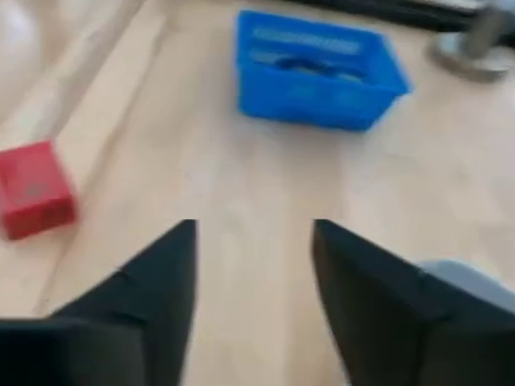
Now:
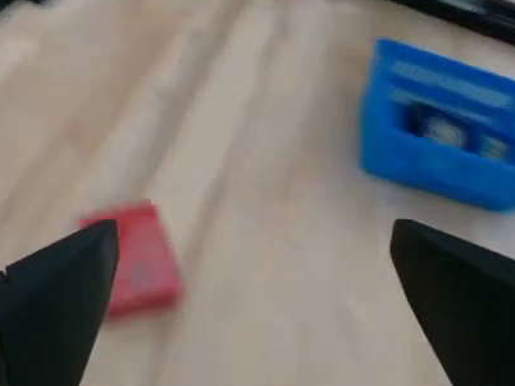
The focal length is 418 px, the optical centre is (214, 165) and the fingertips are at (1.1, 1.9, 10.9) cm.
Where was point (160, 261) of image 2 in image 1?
[54, 179]
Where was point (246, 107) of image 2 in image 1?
[141, 80]
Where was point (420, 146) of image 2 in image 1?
[283, 77]
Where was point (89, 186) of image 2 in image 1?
out of view
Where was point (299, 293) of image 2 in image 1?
[189, 204]
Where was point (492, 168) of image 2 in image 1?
[343, 87]
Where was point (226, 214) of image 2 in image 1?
[122, 154]
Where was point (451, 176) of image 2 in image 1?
[314, 103]
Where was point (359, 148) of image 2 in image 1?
[238, 98]
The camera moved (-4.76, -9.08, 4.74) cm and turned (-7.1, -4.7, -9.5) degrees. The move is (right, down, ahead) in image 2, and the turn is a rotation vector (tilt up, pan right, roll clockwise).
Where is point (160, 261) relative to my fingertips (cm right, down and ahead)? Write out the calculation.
Same point in image 1: (54, 179)
Lens distortion: small
Corrected for the turn = (54, 179) rotated by (7.1, 4.7, 9.5) degrees = (95, 104)
Parallax in y = 104 - 261 = -157 px
Pixels from centre = 104 - 165 = -61 px
Depth = (focal length * move down - pixels from centre * move ahead) / parallax = (418 * (-9.08) - (-61) * 4.74) / (-157) = (-3795.44 - (-289.14)) / (-157) = -3506.3 / (-157) = 22.3 cm
Right of the camera = (x - centre x) * depth / focal length = (160 - 214) * 22.3 / 418 = -2.9 cm
Down from the camera = (y - centre y) * depth / focal length = (261 - 165) * 22.3 / 418 = 5.1 cm
From the fingertips = (right, down, depth) - fingertips = (-2.9, 5.1, 22.3) - (1.1, 1.9, 10.9) = (-4.0, 3.2, 11.4) cm
Between the fingers? no
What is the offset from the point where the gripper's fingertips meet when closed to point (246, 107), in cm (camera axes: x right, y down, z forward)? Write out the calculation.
Same point in image 1: (141, 80)
Lens distortion: small
Corrected for the turn = (141, 80) rotated by (7.1, 4.7, 9.5) degrees = (194, 17)
Parallax in y = 17 - 107 = -90 px
Pixels from centre = 17 - 165 = -148 px
Depth = (focal length * move down - pixels from centre * move ahead) / parallax = (418 * (-9.08) - (-148) * 4.74) / (-90) = (-3795.44 - (-701.52)) / (-90) = -3093.92 / (-90) = 34.4 cm
Right of the camera = (x - centre x) * depth / focal length = (246 - 214) * 34.4 / 418 = 2.6 cm
Down from the camera = (y - centre y) * depth / focal length = (107 - 165) * 34.4 / 418 = -4.8 cm
From the fingertips = (right, down, depth) - fingertips = (2.6, -4.8, 34.4) - (1.1, 1.9, 10.9) = (1.5, -6.7, 23.5) cm
Between the fingers? no
